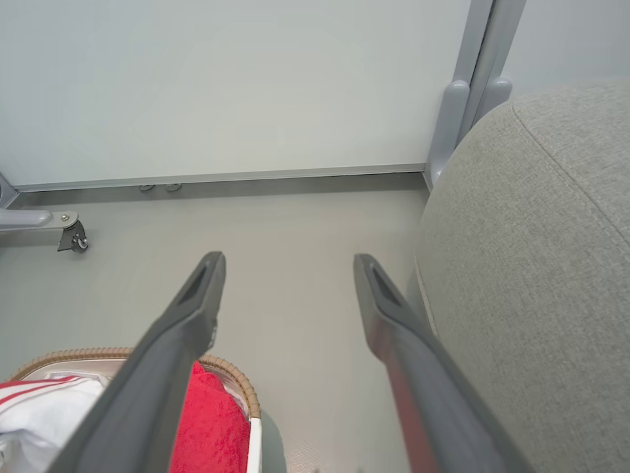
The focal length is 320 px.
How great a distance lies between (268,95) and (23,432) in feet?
1.75

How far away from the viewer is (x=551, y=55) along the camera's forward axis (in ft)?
1.73

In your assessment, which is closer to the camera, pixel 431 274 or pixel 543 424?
pixel 543 424

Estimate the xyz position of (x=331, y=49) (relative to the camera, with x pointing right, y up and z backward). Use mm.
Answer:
(25, 292, -504)

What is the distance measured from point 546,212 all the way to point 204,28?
502 mm

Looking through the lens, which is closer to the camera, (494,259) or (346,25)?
(494,259)

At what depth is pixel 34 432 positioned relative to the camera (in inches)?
6.95

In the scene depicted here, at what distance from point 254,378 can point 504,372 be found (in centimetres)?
32.7

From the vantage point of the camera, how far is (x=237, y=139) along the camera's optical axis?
23.95 inches

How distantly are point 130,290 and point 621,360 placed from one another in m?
0.63

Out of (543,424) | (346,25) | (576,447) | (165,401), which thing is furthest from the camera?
(346,25)

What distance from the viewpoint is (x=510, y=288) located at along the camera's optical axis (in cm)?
24.2

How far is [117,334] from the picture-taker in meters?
0.50

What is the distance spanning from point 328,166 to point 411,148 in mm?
159

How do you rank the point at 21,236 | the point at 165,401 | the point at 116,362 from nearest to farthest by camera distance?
1. the point at 165,401
2. the point at 116,362
3. the point at 21,236

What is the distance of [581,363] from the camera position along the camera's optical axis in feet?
0.61

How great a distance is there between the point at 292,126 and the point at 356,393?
1.483ft

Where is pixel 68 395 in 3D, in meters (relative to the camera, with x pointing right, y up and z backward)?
(-0.165, -0.108, -0.196)

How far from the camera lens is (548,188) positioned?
23.9 cm

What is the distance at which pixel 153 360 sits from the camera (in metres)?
0.07

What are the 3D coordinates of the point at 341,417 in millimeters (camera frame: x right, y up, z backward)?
(34, -235, -424)

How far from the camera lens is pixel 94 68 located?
1.632 feet

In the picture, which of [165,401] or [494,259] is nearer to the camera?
[165,401]
